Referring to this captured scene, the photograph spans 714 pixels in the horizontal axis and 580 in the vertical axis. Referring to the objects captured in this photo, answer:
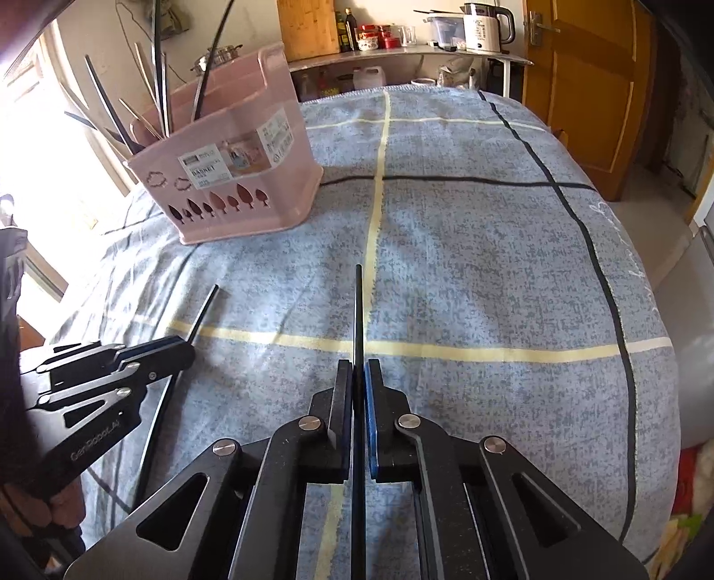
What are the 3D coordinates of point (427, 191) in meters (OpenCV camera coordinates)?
(0.058, -0.086, 0.202)

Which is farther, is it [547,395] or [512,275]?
[512,275]

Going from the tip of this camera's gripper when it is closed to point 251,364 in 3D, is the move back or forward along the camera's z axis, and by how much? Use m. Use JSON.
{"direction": "forward", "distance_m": 0.020}

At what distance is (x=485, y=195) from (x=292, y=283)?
0.161 metres

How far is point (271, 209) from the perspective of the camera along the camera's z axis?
0.659 feet

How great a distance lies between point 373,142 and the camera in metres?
0.266

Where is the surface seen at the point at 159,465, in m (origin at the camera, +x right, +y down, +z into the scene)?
(-0.128, 0.108, 0.120)

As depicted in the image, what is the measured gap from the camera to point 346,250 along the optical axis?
18.1cm

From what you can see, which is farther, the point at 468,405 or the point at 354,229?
the point at 354,229

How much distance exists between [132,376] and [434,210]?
8.66 inches

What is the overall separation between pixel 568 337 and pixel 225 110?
0.793ft

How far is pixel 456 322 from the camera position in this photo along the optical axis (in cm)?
13.9

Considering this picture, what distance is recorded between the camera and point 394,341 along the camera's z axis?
0.461ft

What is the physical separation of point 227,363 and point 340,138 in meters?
0.274

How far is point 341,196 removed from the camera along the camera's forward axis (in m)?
0.218

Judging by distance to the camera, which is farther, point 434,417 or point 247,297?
point 247,297

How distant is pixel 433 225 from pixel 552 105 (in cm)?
134.1

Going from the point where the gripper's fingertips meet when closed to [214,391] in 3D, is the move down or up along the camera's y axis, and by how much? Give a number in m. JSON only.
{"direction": "down", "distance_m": 0.019}

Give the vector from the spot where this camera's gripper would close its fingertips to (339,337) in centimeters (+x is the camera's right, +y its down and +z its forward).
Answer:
(-0.9, -1.6, 1.9)

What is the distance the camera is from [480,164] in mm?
214

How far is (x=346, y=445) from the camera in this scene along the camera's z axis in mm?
75

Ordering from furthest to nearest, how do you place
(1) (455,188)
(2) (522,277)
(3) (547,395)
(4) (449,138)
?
(4) (449,138), (1) (455,188), (2) (522,277), (3) (547,395)

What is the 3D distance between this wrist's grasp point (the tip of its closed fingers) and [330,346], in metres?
0.025

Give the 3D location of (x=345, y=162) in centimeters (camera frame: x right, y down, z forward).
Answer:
(-1.0, -13.6, 24.8)

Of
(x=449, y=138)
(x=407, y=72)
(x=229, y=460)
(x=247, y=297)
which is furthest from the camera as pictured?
(x=407, y=72)

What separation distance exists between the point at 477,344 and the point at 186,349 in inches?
6.82

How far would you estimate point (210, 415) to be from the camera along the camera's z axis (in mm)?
136
